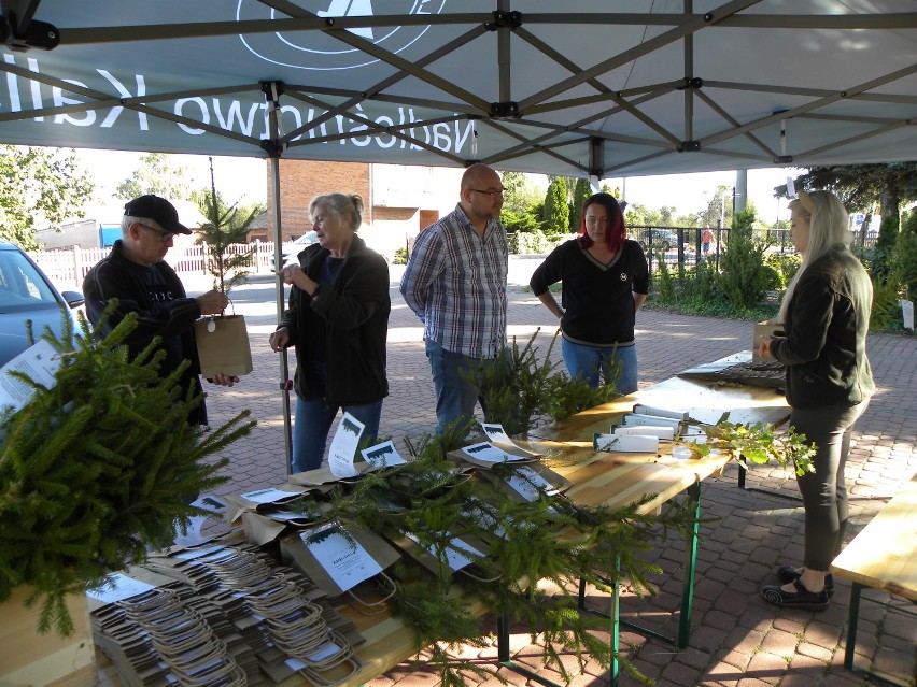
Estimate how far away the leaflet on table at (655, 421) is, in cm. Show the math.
Edges: (623, 419), (680, 424)
True size: about 24.5 cm
Size in the image = sqrt((680 - 623)^2 + (424 - 419)^2) = 57 px
Focal length: about 690 px
Depth = focal length * true size / size in the image = 690 * 24.5 / 57 = 296.6 cm
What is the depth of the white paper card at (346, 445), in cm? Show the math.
Edges: (348, 412), (339, 479)
True size: about 20.8 cm
Size in the image = sqrt((348 - 339)^2 + (479 - 412)^2) = 68 px
Depth = focal length * true size / size in the image = 690 * 20.8 / 68 = 211.1 cm
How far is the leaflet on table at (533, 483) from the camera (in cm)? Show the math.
Edges: (514, 467), (549, 496)
True size: about 13.8 cm
Size in the image = sqrt((549 - 514)^2 + (496 - 467)^2) = 45 px
Depth = focal length * true size / size in the image = 690 * 13.8 / 45 = 211.6 cm
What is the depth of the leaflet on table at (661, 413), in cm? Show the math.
Edges: (633, 408), (688, 416)
True size: about 25.6 cm
Size in the image = sqrt((688 - 633)^2 + (416 - 408)^2) = 56 px
Depth = focal length * true size / size in the image = 690 * 25.6 / 56 = 315.4 cm
